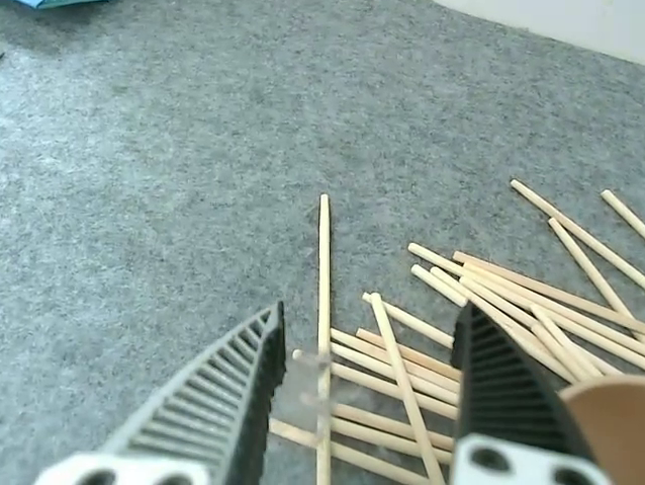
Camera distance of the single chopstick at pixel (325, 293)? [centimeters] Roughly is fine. 23cm
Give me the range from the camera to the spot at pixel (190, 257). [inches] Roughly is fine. 10in
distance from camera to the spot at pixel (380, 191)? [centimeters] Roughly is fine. 28cm
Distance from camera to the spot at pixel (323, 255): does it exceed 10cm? Yes
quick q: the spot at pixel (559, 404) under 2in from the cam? No
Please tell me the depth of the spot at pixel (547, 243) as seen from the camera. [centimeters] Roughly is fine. 27cm
